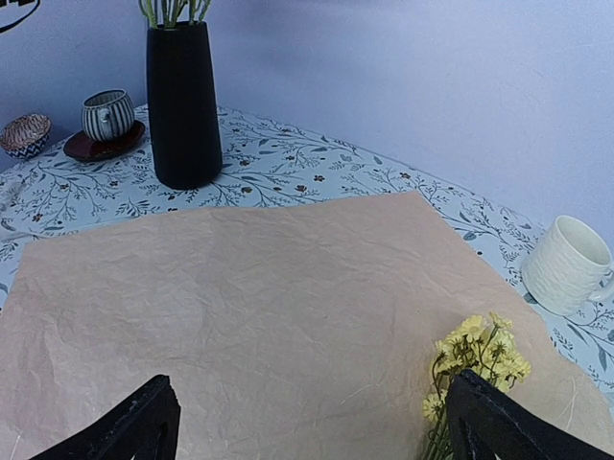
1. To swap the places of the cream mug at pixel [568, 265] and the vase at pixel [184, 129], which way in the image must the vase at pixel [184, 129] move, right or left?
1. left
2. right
2
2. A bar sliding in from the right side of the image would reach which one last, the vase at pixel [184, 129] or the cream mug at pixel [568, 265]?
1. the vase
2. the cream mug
1
